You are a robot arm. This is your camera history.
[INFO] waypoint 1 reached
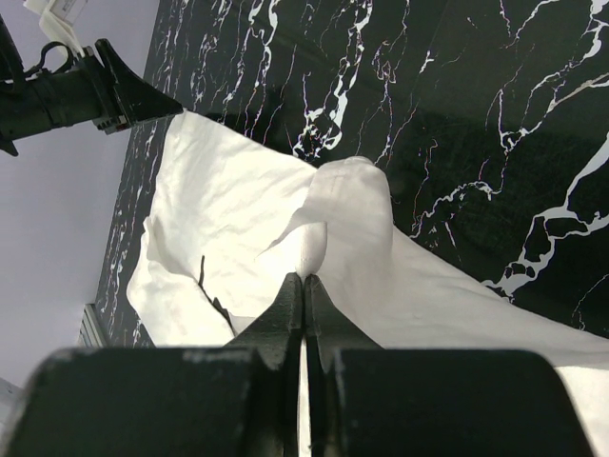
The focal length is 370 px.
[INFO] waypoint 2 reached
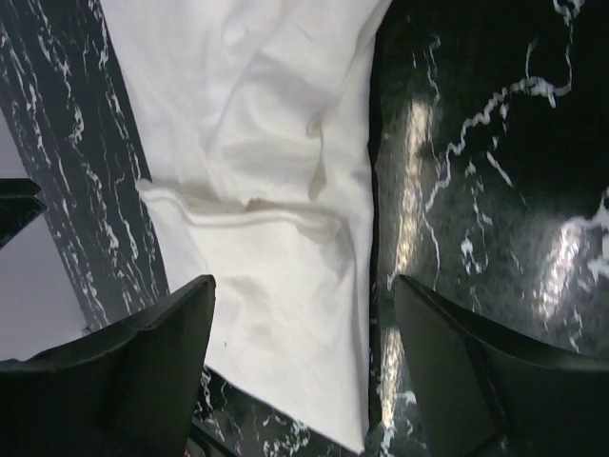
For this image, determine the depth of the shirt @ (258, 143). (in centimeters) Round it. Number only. 23
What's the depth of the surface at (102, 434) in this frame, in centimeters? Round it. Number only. 7
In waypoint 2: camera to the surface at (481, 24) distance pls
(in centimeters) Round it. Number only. 15
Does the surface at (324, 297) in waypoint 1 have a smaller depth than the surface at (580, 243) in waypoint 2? Yes.
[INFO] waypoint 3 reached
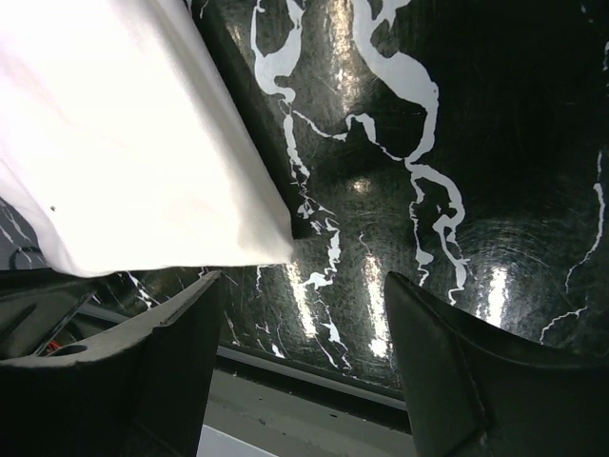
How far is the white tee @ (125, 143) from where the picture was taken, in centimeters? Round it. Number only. 16
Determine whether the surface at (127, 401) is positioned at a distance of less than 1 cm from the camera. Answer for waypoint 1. No.
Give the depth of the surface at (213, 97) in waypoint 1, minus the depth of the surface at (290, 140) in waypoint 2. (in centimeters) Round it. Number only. 27
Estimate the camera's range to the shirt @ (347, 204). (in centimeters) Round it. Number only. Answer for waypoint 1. 23
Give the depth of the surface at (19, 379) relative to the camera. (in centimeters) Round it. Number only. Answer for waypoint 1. 84
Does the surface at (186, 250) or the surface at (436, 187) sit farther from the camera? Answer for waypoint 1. surface at (186, 250)
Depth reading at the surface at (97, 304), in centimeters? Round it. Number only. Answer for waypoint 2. 64
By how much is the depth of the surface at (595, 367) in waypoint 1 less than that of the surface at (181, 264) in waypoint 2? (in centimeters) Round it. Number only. 16
